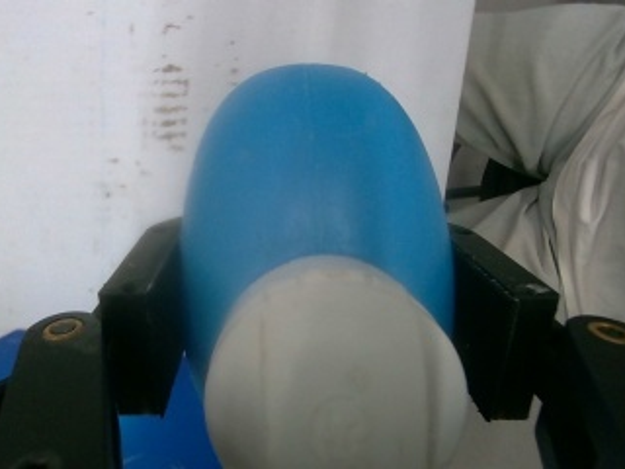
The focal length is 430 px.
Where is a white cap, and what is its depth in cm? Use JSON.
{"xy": [336, 393], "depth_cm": 5.7}
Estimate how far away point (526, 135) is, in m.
0.462
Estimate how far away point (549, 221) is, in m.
0.460
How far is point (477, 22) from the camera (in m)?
0.455
